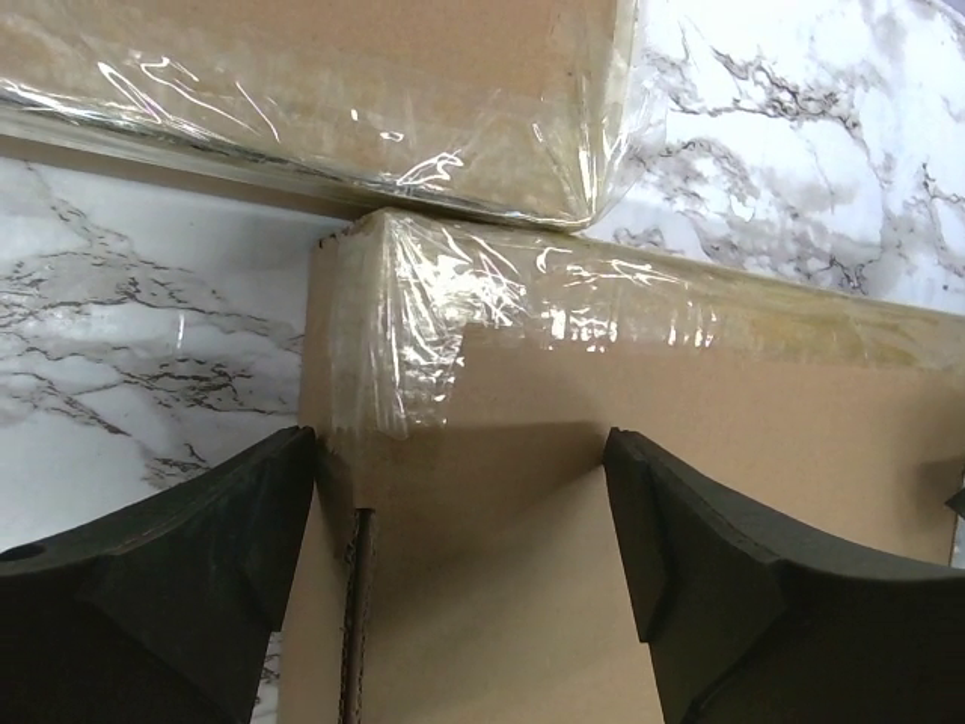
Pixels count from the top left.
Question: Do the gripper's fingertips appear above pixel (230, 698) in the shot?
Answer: yes

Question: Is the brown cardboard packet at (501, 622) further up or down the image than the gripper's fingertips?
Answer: down

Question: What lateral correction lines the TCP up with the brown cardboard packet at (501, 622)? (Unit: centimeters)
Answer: 1.0 centimeters to the right

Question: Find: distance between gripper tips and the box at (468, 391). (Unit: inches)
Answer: roughly 0.9 inches

